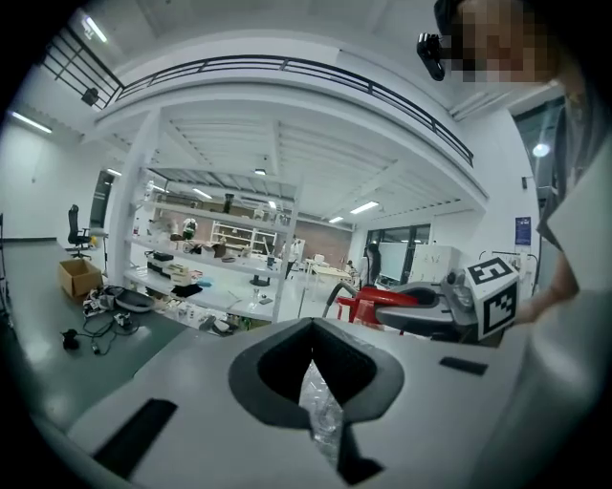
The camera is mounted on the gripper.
closer to viewer the surface at (233, 135) vs the surface at (311, 118)	The surface at (311, 118).
closer: the surface at (208, 142) or the surface at (418, 244)	The surface at (208, 142).
the surface at (276, 124) depth value	1.55 metres.
